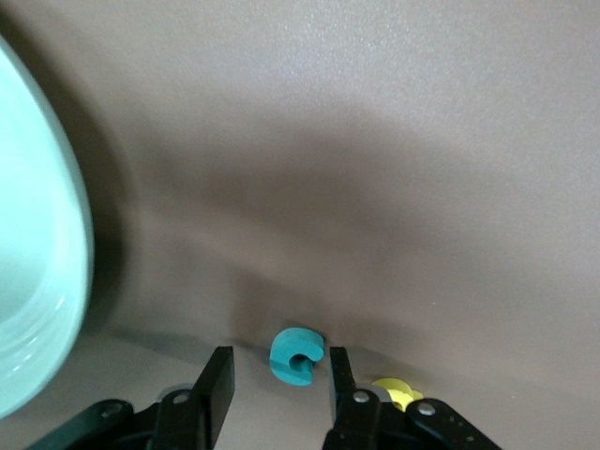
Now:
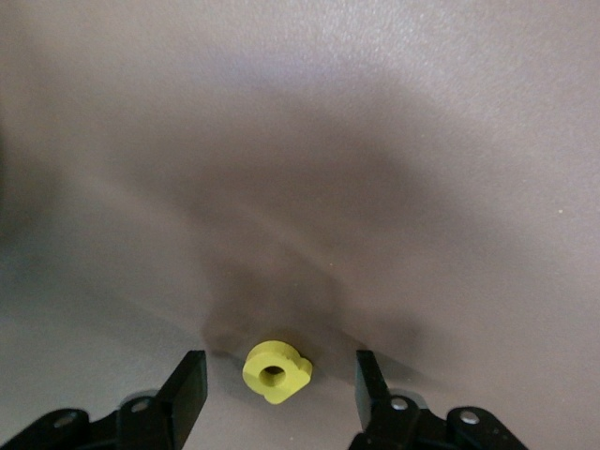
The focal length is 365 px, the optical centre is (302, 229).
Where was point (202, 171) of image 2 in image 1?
[316, 240]
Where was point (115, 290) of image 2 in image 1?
[240, 352]
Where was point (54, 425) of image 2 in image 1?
on the gripper
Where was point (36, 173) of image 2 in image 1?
[168, 262]
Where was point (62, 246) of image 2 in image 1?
[191, 320]
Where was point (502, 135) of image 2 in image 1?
[579, 173]
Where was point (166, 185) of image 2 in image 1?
[284, 256]
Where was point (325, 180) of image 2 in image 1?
[426, 232]
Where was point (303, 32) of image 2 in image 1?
[399, 115]
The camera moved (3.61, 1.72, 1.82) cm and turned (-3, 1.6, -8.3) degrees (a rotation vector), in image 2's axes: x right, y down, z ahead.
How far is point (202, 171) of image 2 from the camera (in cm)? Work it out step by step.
Match in image 1: (316, 240)
Lens distortion: small
Corrected for the turn = (316, 240) rotated by (3, -1.6, 8.3) degrees = (305, 222)
Shift in x = 305 - 202 = 103 px
Pixels from centre = 305 - 302 = 3 px
Depth = (focal length * move right - pixels from centre * move ahead) / shift = (365 * 3.61 - 3 * 1.82) / 103 = (1317.65 - 5.46) / 103 = 1312.19 / 103 = 12.7 cm
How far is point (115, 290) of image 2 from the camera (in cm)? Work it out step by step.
Match in image 1: (240, 352)
Lens distortion: small
Corrected for the turn = (240, 352) rotated by (3, -1.6, 8.3) degrees = (215, 321)
Shift in x = 215 - 115 = 100 px
Pixels from centre = 215 - 302 = -87 px
Depth = (focal length * move right - pixels from centre * move ahead) / shift = (365 * 3.61 - (-87) * 1.82) / 100 = (1317.65 - (-158.34)) / 100 = 1475.99 / 100 = 14.8 cm
